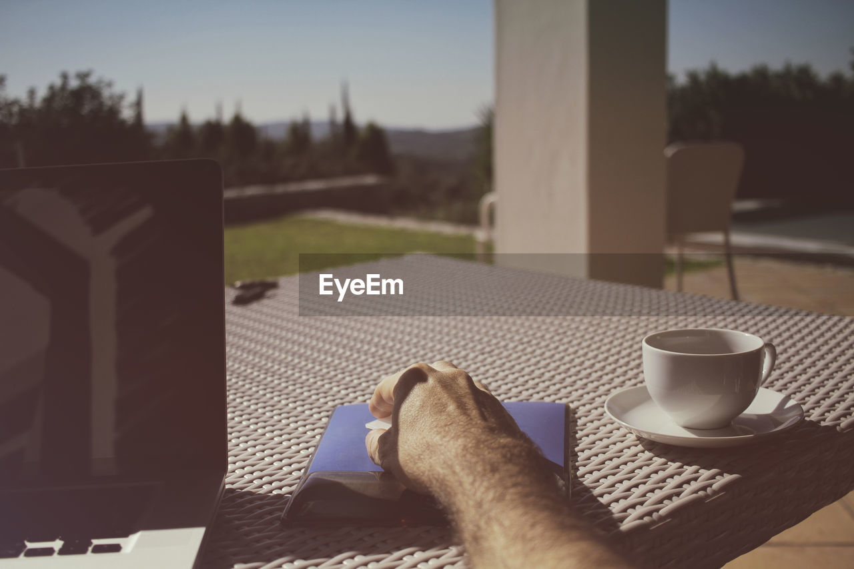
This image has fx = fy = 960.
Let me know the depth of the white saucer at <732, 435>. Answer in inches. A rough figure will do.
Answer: 29 inches
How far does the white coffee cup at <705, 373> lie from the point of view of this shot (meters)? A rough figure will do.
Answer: 0.72 meters
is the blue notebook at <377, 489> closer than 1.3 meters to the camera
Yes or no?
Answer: yes
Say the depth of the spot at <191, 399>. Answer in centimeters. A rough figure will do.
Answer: 69 centimeters
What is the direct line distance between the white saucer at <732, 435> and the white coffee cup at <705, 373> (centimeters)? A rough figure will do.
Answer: 6 centimeters
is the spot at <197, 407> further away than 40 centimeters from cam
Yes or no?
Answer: yes
